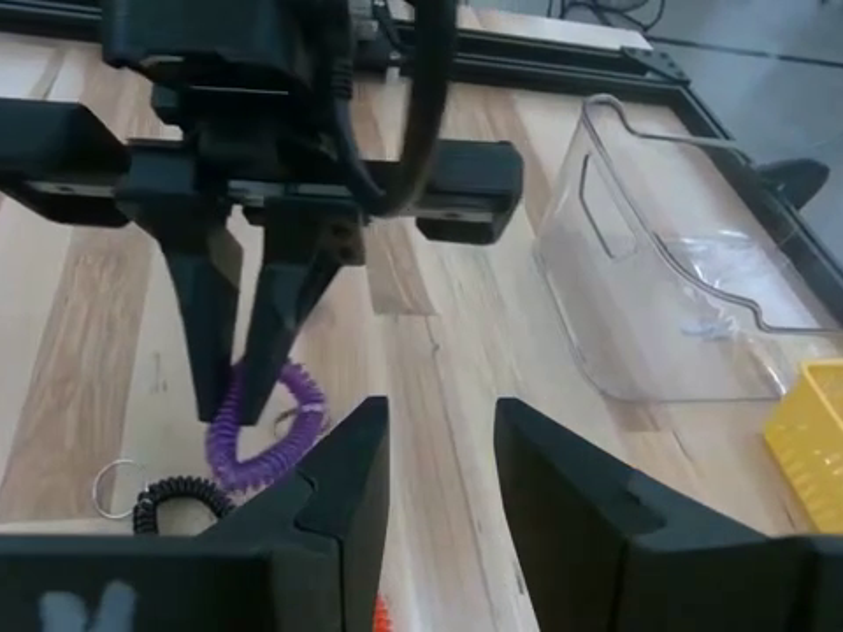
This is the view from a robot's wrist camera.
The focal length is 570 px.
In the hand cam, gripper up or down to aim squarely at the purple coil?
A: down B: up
A
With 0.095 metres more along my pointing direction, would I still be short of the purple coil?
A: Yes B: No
B
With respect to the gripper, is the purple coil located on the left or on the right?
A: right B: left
B
